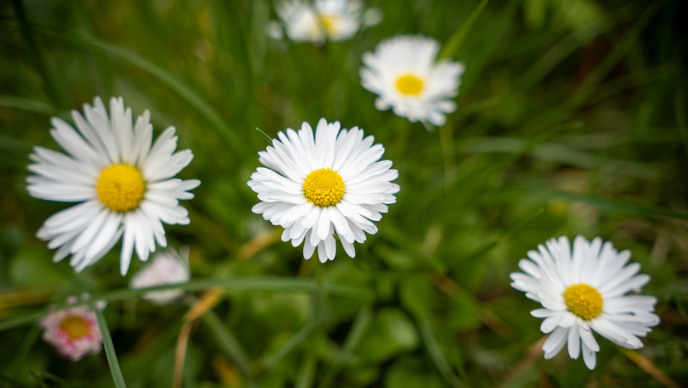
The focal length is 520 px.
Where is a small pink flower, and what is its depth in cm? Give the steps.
Pixel: (73, 331)
Opposite edges: (45, 317), (101, 346)
Span in pixels = √((101 - 45)² + (346 - 317)²) = 63 px
Real span ≈ 1.1 cm
Distance = focal length · real span / span in pixels = 520 · 1.1 / 63 = 9.1 cm
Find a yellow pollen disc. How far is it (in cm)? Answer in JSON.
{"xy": [120, 187], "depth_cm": 8.4}
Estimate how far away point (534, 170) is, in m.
0.135
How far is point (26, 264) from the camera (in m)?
0.107
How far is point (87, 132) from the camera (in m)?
0.084
